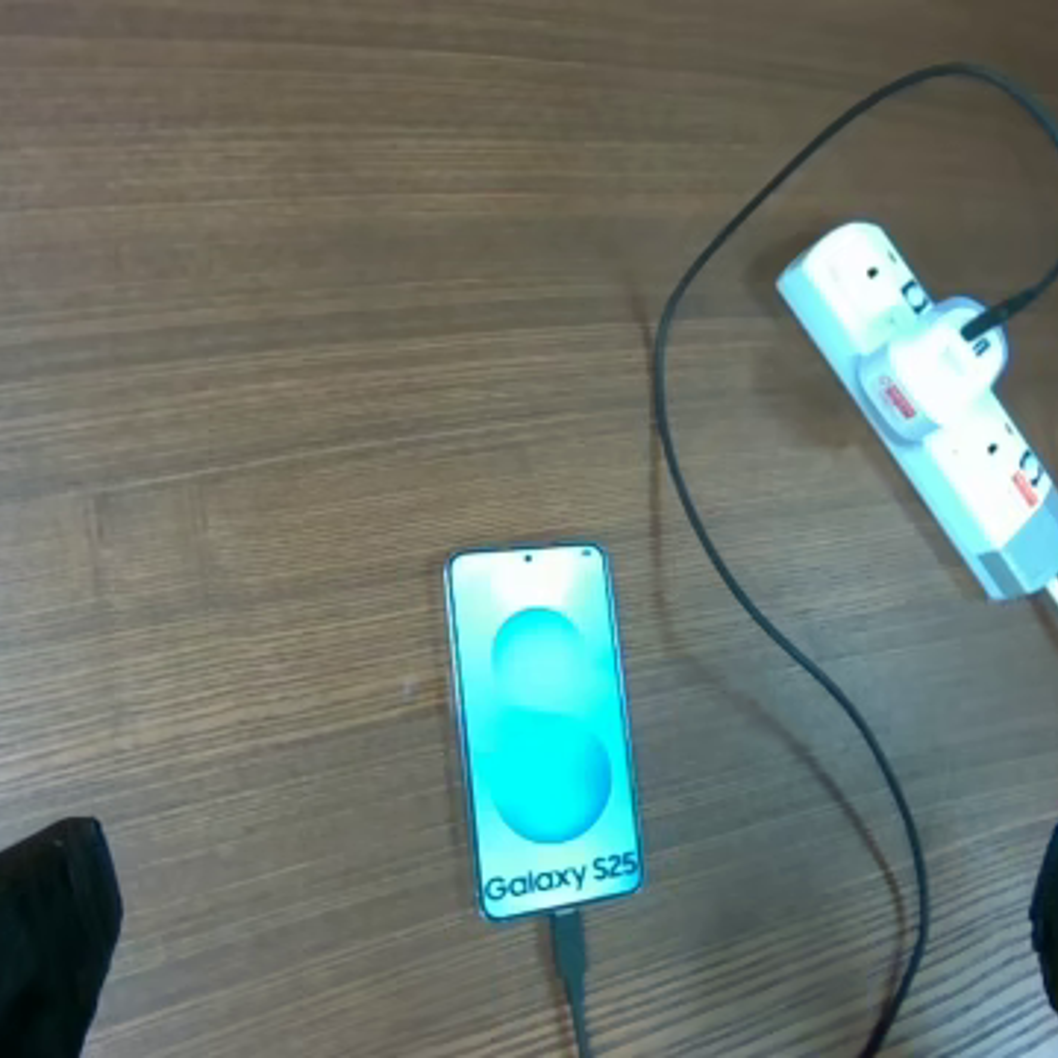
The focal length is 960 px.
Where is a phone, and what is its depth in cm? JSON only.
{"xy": [542, 721], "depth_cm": 38.8}
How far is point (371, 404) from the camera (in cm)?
39.5
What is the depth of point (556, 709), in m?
0.39
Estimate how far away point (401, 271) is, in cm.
41.1
